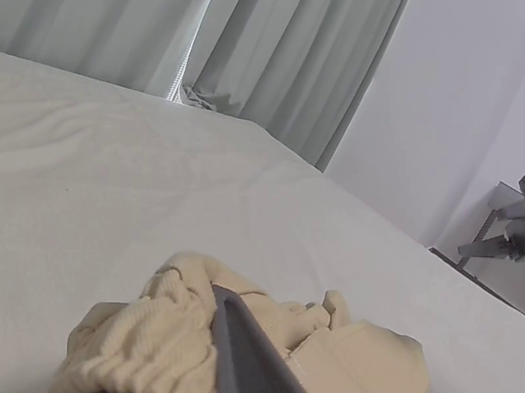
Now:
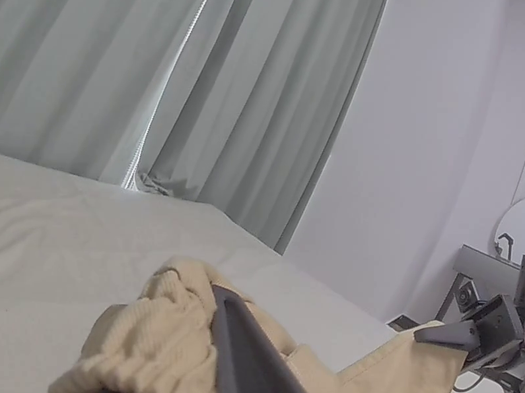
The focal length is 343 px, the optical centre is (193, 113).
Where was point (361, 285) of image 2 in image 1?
[396, 213]
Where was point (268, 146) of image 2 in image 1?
[311, 66]
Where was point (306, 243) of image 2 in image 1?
[344, 168]
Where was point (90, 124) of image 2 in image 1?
[136, 37]
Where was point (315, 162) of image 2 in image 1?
[357, 87]
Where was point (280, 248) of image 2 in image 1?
[321, 164]
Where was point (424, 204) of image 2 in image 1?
[464, 135]
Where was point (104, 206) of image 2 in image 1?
[152, 114]
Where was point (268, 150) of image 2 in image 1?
[311, 70]
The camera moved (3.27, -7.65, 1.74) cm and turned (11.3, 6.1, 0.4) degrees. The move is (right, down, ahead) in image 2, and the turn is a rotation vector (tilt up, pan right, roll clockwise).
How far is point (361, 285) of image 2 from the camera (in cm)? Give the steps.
Same point in image 1: (396, 213)
Lens distortion: too large to triangulate
Depth ~ 182.3 cm
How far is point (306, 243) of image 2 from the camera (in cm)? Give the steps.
Same point in image 1: (344, 168)
Lens distortion: too large to triangulate
Depth ~ 210.5 cm
